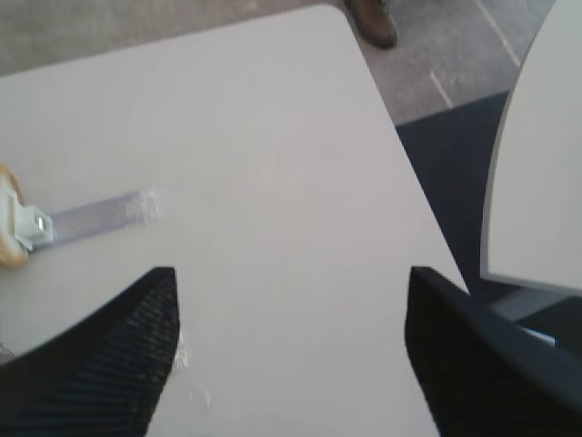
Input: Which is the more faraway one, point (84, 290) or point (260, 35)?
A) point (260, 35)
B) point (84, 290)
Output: A)
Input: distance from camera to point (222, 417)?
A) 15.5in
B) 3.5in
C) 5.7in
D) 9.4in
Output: A)
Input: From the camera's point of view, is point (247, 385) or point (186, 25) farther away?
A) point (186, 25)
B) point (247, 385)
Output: A)
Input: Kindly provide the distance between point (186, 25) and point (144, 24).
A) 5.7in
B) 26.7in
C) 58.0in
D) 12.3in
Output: A)
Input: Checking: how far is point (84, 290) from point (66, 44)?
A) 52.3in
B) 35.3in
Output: A)
